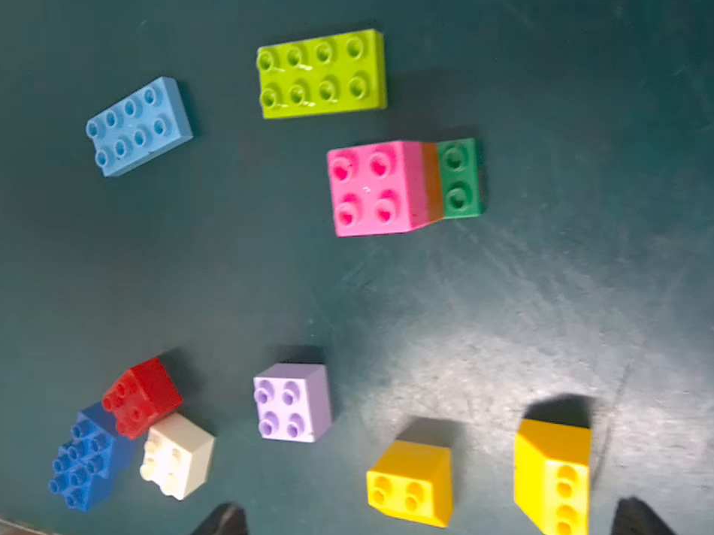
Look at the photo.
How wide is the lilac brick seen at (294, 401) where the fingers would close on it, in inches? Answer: 1.5 inches
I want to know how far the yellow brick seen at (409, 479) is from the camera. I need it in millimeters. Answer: 229 millimeters
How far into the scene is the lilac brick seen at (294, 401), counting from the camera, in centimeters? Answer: 25.3 centimeters
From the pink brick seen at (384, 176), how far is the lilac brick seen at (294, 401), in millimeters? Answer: 127 millimeters
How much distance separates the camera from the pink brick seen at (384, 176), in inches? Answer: 7.3 inches
